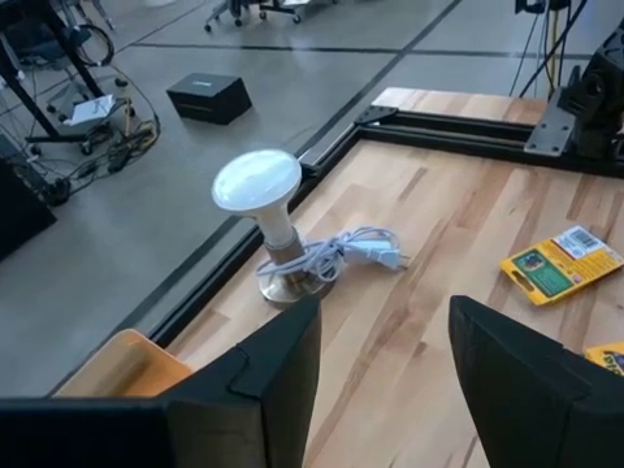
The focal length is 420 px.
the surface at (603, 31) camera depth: 234.6 cm
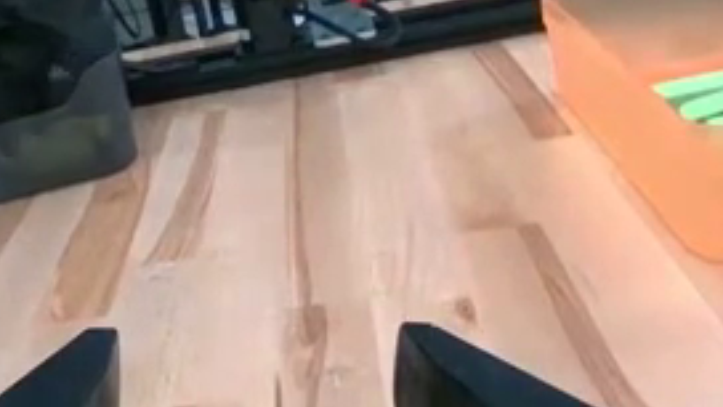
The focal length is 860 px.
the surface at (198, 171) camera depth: 58.4 cm
